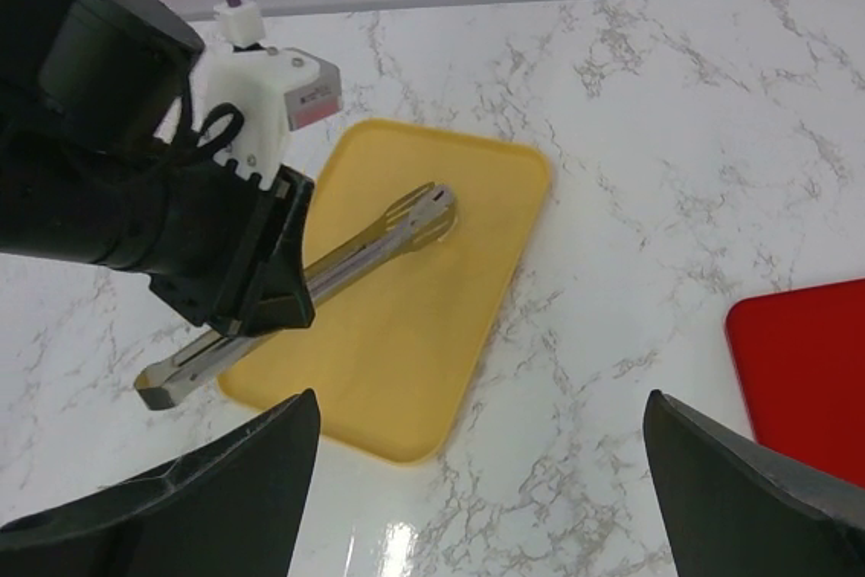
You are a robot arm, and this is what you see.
Input: If the red lid at (x=856, y=370) were dragged vertically to the bottom of the photo, would the bottom-right quarter contain it? Return JSON.
Output: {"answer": "yes"}
Input: Which side edge of the image is the red lid at (x=856, y=370) not close to, left or right? Return JSON.
Output: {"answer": "left"}
